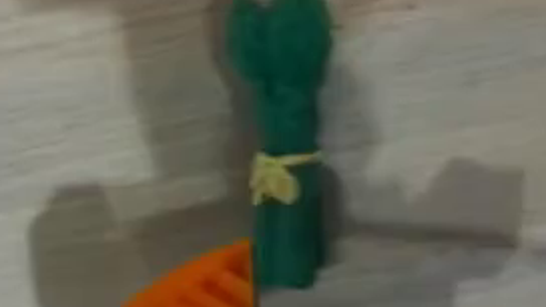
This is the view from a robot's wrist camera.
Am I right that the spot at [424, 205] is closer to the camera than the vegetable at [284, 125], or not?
no
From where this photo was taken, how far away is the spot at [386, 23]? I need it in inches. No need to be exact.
around 10 in
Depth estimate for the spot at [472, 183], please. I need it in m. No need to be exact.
around 0.29 m
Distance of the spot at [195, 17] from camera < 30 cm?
yes
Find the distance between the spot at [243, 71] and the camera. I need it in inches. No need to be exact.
around 9 in
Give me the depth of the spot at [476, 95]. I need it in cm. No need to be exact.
around 28 cm
